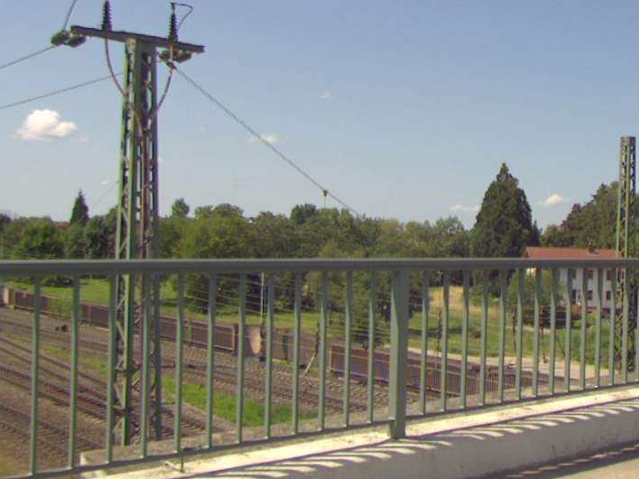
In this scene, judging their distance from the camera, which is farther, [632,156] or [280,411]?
[280,411]

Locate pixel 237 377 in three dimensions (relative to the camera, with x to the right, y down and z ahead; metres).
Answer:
(-5.23, 8.58, 59.03)

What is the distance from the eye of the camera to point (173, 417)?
45858 millimetres

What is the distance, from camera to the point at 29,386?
53.5 meters

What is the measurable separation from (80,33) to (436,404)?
3822cm

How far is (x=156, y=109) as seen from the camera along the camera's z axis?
1666 cm

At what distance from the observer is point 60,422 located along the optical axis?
43.9m

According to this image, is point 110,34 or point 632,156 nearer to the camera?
point 110,34

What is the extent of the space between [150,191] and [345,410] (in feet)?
108

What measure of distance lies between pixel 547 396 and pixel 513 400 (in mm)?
2454

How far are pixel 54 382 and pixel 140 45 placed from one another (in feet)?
139

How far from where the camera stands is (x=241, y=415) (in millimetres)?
45432

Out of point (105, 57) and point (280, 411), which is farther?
point (280, 411)

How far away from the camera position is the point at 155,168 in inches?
657

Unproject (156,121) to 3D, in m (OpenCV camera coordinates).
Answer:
(-2.93, -2.07, 16.68)

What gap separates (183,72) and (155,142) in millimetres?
1547

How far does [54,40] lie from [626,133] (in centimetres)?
1901

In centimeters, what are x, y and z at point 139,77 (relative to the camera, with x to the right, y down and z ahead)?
(-322, -284, 1663)

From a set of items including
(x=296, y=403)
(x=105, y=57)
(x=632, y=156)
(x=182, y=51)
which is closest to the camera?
(x=105, y=57)

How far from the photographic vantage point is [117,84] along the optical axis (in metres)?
16.2

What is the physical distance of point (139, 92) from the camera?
16.6 metres

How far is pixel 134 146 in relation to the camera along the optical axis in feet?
53.7

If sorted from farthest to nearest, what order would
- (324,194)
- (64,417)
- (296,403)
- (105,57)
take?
(296,403) > (64,417) > (324,194) > (105,57)
